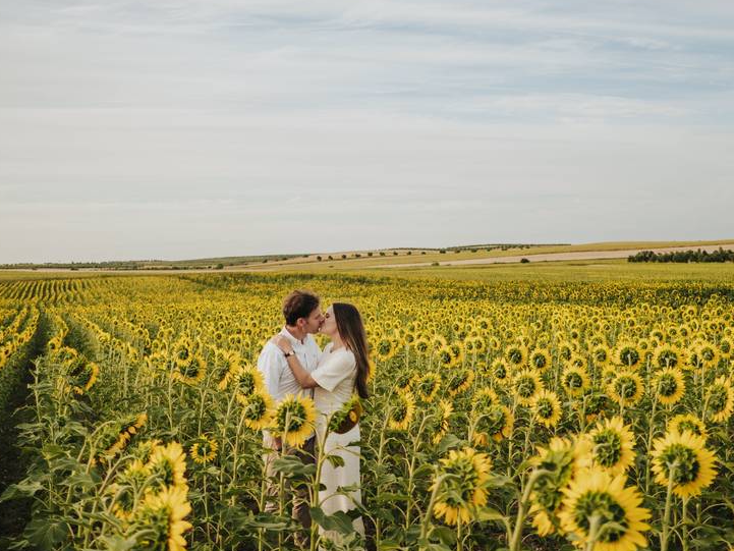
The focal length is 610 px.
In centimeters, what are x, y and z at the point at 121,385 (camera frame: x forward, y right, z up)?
(1025, -405, -182)

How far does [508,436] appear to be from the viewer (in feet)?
15.9

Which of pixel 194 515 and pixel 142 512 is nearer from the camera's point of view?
pixel 142 512

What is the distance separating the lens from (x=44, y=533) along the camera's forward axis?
3.78 metres

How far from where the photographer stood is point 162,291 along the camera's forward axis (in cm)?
5237

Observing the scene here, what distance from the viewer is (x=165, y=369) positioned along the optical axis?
884 cm

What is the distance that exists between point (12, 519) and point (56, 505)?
2.59 metres

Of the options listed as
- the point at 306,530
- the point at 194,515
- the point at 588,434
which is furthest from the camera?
the point at 194,515

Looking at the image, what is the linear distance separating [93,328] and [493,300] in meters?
21.8

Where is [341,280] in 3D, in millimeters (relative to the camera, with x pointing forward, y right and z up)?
(57889, -2392, -495)

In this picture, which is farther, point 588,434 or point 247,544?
point 247,544

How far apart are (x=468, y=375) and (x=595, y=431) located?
14.8 ft

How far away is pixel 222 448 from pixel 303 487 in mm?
946

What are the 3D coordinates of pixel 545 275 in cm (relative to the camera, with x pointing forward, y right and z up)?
(4981, 1483, -2)

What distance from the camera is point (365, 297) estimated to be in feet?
108

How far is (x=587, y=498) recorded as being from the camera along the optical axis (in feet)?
7.34

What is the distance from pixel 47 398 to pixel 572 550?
7725mm

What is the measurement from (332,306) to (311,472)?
73.7 inches

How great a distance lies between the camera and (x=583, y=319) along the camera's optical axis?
49.8ft

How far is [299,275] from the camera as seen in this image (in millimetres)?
70207

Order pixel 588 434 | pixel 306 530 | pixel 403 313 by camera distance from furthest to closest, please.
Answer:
pixel 403 313 → pixel 306 530 → pixel 588 434

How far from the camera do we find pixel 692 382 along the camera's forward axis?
8.53 meters

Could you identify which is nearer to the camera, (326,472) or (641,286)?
(326,472)
